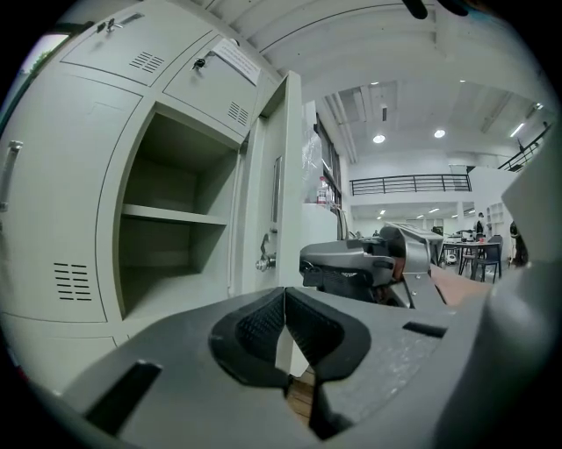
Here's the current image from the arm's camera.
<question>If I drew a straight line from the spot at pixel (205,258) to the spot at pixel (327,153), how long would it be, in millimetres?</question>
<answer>4823 millimetres</answer>
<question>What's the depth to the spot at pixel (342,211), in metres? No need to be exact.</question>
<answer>2.40 metres</answer>
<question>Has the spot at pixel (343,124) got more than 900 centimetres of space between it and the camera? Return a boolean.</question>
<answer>False</answer>
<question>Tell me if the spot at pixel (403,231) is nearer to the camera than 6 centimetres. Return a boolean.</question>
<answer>False</answer>
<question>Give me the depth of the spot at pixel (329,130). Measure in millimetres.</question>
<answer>3955 millimetres</answer>
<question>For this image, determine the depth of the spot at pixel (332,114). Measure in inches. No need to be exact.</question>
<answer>135 inches</answer>
